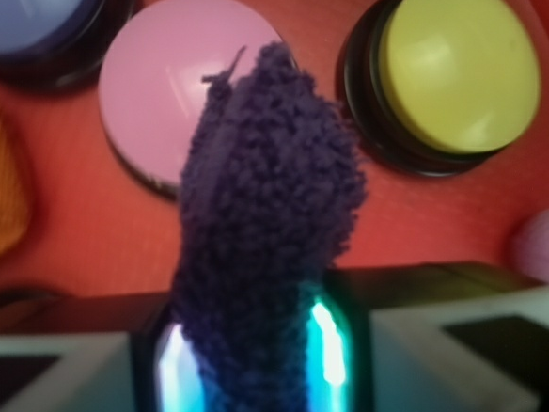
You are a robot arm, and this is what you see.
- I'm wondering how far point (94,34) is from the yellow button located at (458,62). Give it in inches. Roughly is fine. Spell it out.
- Six inches.
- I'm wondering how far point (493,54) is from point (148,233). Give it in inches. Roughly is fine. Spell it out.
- Six inches.
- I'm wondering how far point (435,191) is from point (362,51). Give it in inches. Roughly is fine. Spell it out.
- Three inches.
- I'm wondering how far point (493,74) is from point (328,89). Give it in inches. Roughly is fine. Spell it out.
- Three inches.
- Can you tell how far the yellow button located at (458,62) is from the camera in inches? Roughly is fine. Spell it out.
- Four inches.
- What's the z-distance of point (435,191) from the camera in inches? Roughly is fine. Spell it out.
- Six inches.
